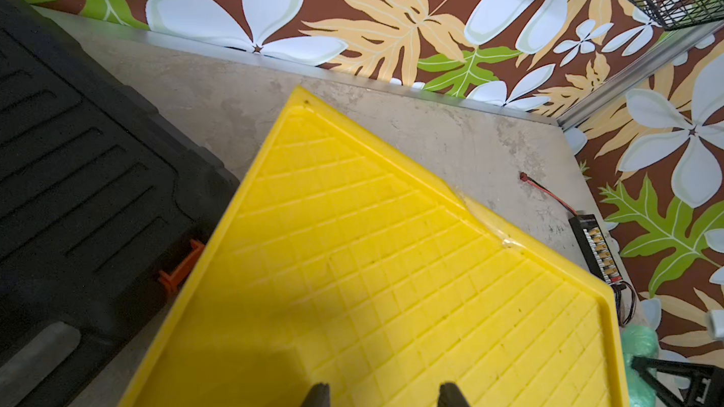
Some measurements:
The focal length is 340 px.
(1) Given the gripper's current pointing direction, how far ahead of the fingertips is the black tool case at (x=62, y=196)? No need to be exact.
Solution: 5 inches more.
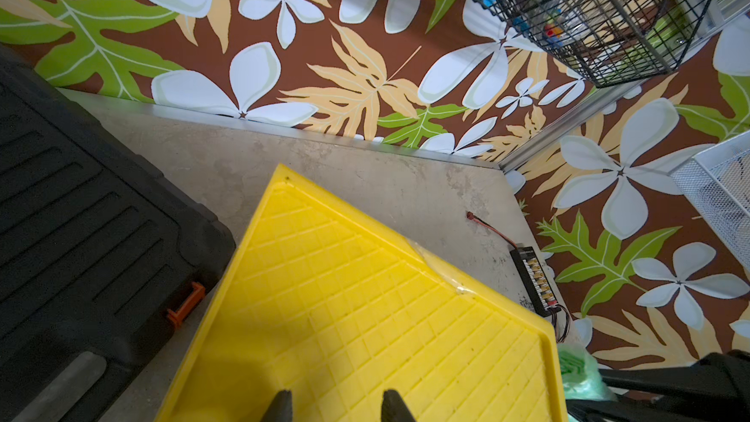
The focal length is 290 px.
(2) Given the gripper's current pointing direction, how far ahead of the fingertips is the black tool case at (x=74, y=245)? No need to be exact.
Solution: 5 inches more.
